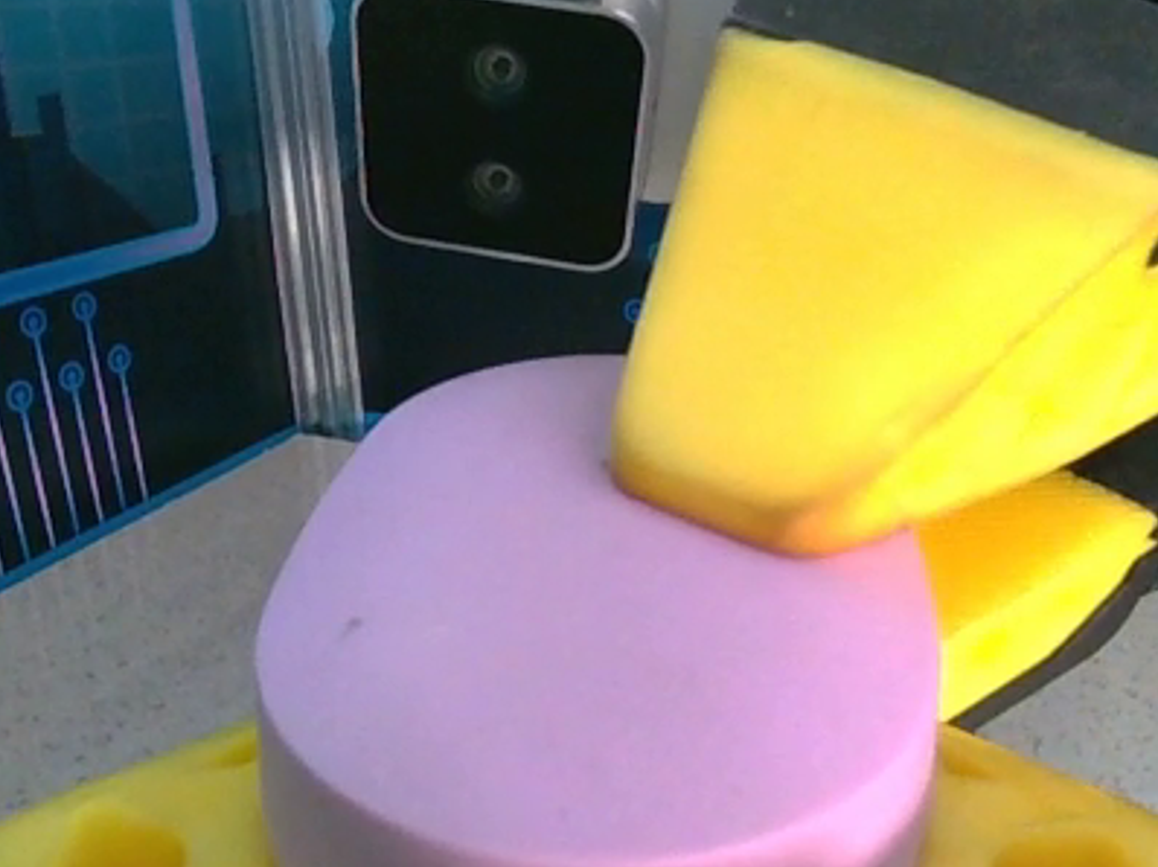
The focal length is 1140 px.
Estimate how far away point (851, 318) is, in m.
0.071
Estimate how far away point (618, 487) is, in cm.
7.6
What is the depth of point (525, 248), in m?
0.171
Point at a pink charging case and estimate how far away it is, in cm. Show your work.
Pixel: (597, 752)
Endpoints: (260, 711), (935, 711)
Size in the image = 935 - 260 = 675 px
Actual size: about 3.5 cm
Depth = focal length * actual size / size in the image = 1140 * 3.5 / 675 = 5.9 cm
